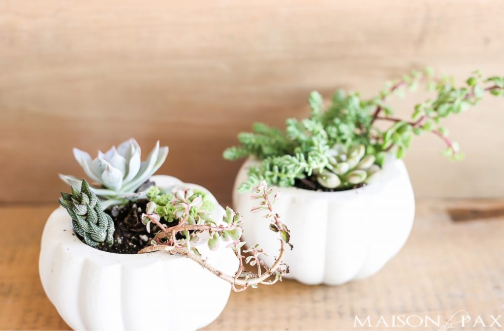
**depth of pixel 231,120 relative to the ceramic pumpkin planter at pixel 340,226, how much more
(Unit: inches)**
4.5 inches

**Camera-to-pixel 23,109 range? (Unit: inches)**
25.5 inches

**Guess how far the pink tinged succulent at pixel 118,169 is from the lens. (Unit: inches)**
20.7 inches

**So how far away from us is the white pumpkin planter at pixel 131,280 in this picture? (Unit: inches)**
19.1 inches

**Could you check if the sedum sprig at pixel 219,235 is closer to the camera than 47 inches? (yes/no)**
Yes

